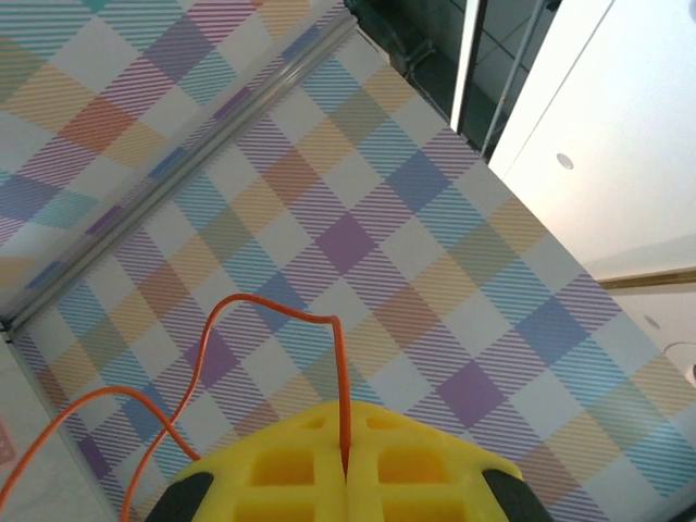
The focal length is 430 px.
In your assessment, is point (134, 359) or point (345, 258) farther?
point (134, 359)

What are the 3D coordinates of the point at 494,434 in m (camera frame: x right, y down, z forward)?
(0.263, 0.297, 0.732)

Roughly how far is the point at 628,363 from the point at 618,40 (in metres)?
1.446

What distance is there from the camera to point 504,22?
412.7 centimetres

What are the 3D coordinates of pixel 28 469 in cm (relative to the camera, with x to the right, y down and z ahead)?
(-52.4, 34.6, 70.8)

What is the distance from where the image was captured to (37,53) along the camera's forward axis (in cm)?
52.0

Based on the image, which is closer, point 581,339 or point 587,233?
point 581,339

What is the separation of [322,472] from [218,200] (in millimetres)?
856

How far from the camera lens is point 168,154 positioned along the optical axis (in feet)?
2.727

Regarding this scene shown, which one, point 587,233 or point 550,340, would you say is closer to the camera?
point 550,340

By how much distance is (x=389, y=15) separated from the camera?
514.9 centimetres

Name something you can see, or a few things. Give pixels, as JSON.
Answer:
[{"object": "orange wire", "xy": [344, 376]}]

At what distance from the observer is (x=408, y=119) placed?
2.644 ft

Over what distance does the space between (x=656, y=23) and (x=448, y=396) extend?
147.7 centimetres

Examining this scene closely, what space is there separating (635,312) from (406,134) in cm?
276.1

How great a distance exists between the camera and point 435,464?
70 millimetres

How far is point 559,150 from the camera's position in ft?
7.720

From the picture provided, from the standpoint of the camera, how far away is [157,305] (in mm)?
875
